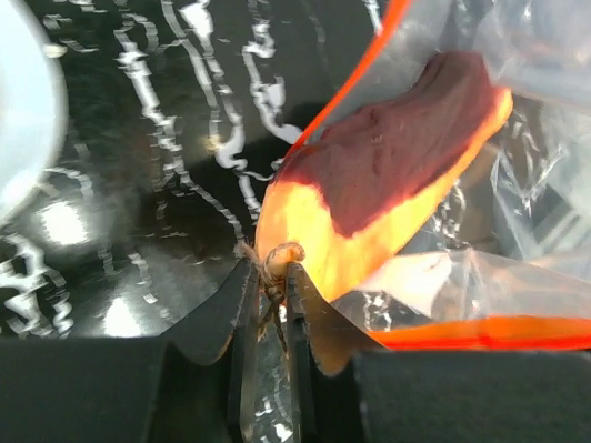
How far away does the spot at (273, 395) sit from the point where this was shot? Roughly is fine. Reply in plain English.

Close to 0.27 metres.

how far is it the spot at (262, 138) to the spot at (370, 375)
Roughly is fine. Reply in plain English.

They're about 0.24 metres apart.

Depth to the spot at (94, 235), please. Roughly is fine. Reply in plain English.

Approximately 0.21 metres.

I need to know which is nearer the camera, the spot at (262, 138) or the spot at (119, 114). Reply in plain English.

The spot at (119, 114) is closer to the camera.

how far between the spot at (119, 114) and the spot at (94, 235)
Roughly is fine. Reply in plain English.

That's roughly 0.06 metres.

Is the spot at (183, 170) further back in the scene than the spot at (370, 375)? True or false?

True

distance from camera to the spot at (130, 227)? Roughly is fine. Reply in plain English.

Close to 0.22 metres.

